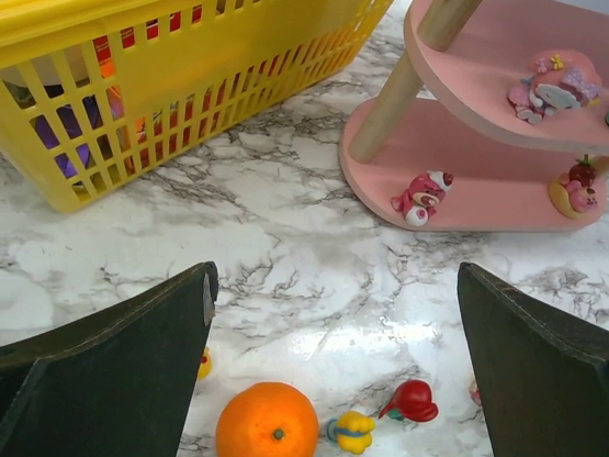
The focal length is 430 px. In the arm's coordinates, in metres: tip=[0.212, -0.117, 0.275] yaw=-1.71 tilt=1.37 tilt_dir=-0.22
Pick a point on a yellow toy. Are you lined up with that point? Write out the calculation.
Yellow toy: at (349, 432)
Spot straight below the gripper: (240, 375)
Offset right in the image ≈ 0.083 m
Offset up in the image ≈ -0.045 m
Image right, in the arm's axes = (cos(yaw), sin(yaw)) = (cos(-1.71), sin(-1.71)) = (-0.139, -0.990)
Image up, in the arm's axes = (-sin(yaw), cos(yaw)) = (0.990, -0.139)
Move = offset right · image right + offset up · image up = 0.083 · (-0.139, -0.990) + (-0.045) · (0.990, -0.139) = (-0.056, -0.076) m
Goal = tip + move = (0.212, -0.117) + (-0.056, -0.076) = (0.156, -0.193) m
Length of the move = √((-0.056)² + (-0.076)²) = 0.094 m
Lined up (within 0.02 m)? 0.094 ≥ 0.02, so no
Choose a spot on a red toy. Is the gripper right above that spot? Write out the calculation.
Red toy: at (428, 188)
Spot straight below the gripper: (240, 375)
Offset right in the image ≈ 0.151 m
Offset up in the image ≈ 0.172 m
Image right, in the arm's axes = (cos(yaw), sin(yaw)) = (cos(-1.71), sin(-1.71)) = (-0.139, -0.990)
Image up, in the arm's axes = (-sin(yaw), cos(yaw)) = (0.990, -0.139)
Move = offset right · image right + offset up · image up = 0.151 · (-0.139, -0.990) + 0.172 · (0.990, -0.139) = (0.149, -0.173) m
Goal = tip + move = (0.212, -0.117) + (0.149, -0.173) = (0.361, -0.290) m
Length of the move = √(0.149² + (-0.173)²) = 0.228 m
Lined up (within 0.02 m)? 0.228 ≥ 0.02, so no
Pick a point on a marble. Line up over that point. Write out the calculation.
Marble: at (337, 305)
Spot straight below the gripper: (240, 375)
Offset right in the image ≈ 0.086 m
Offset up in the image ≈ 0.070 m
Image right, in the arm's axes = (cos(yaw), sin(yaw)) = (cos(-1.71), sin(-1.71)) = (-0.139, -0.990)
Image up, in the arm's axes = (-sin(yaw), cos(yaw)) = (0.990, -0.139)
Move = offset right · image right + offset up · image up = 0.086 · (-0.139, -0.990) + 0.070 · (0.990, -0.139) = (0.057, -0.095) m
Goal = tip + move = (0.212, -0.117) + (0.057, -0.095) = (0.269, -0.212) m
Length of the move = √(0.057² + (-0.095)²) = 0.111 m
Already lined up (within 0.02 m)? 0.111 ≥ 0.02, so no
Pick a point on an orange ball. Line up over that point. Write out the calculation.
Orange ball: at (267, 434)
Spot straight below the gripper: (240, 375)
Offset right in the image ≈ 0.015 m
Offset up in the image ≈ -0.047 m
Image right, in the arm's axes = (cos(yaw), sin(yaw)) = (cos(-1.71), sin(-1.71)) = (-0.139, -0.990)
Image up, in the arm's axes = (-sin(yaw), cos(yaw)) = (0.990, -0.139)
Move = offset right · image right + offset up · image up = 0.015 · (-0.139, -0.990) + (-0.047) · (0.990, -0.139) = (-0.049, -0.008) m
Goal = tip + move = (0.212, -0.117) + (-0.049, -0.008) = (0.163, -0.125) m
Length of the move = √((-0.049)² + (-0.008)²) = 0.050 m
Already lined up (within 0.02 m)? 0.050 ≥ 0.02, so no
